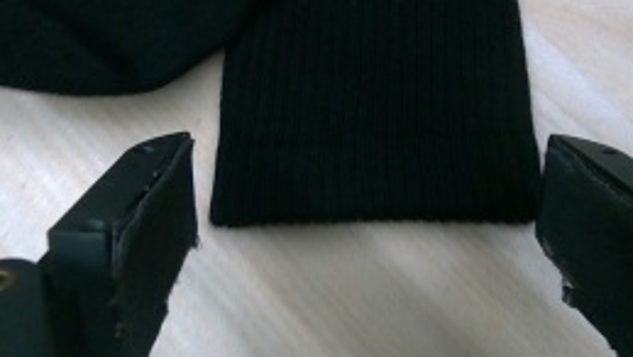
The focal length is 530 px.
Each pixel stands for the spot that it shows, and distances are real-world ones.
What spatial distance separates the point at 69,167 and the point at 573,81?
12.9 cm

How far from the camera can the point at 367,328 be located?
0.400ft

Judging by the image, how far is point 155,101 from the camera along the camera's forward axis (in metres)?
0.139

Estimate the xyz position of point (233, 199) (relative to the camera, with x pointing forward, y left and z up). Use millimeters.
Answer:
(129, 20, -5)

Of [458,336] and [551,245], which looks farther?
[458,336]

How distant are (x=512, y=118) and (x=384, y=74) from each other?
1.27 inches

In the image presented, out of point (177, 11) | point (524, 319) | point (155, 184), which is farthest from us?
point (177, 11)

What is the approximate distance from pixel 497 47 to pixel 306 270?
0.072m

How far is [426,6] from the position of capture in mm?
134

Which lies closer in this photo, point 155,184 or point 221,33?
point 155,184

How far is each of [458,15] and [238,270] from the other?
0.084m

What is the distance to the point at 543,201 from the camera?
93 mm

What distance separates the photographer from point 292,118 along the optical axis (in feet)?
0.430

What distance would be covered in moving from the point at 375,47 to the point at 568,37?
1.89 inches

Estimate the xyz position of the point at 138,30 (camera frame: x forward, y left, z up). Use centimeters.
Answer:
(13.8, 4.7, 3.9)

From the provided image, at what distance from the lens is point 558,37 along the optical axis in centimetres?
13.0

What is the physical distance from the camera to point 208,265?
129 millimetres

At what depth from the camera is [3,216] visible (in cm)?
13.8

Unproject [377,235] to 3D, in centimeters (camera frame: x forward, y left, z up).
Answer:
(12.6, -1.4, -1.3)

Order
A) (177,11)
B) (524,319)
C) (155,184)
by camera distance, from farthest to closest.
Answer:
1. (177,11)
2. (524,319)
3. (155,184)

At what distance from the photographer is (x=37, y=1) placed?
0.466 ft

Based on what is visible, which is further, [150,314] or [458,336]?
[458,336]

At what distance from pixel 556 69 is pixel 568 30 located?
11 mm
